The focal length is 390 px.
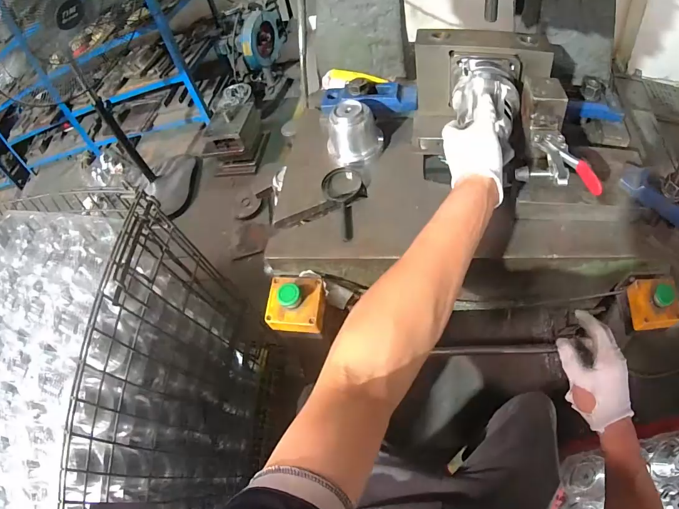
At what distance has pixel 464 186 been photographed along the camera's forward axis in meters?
0.37

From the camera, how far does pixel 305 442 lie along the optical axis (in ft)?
0.84

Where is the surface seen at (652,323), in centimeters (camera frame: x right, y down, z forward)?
(44.8, 10.4, 41.4)

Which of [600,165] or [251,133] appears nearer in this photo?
[600,165]

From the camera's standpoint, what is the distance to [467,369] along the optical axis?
111.8 centimetres

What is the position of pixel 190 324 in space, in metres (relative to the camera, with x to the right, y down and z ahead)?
(-0.313, 0.143, 0.751)

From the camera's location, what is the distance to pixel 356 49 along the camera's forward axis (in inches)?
25.42

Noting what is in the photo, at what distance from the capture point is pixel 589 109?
1.648 feet

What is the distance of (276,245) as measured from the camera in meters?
0.55

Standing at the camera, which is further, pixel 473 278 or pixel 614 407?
pixel 473 278

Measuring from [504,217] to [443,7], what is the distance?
1596mm

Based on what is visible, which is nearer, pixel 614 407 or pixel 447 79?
pixel 614 407

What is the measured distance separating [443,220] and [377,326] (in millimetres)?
123

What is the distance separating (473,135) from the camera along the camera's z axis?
40.3 cm

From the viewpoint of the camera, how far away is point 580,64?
562 mm

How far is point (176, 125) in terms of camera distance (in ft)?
6.08

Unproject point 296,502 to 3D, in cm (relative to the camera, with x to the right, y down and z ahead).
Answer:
(-3.3, 15.8, 20.9)

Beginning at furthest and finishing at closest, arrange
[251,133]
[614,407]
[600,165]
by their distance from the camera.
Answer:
1. [251,133]
2. [600,165]
3. [614,407]

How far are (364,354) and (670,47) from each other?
2323mm

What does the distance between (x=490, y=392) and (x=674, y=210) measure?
87.5cm

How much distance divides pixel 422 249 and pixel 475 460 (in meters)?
0.43

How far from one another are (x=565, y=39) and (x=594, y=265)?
0.42 meters

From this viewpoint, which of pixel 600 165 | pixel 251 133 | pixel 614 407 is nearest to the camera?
pixel 614 407
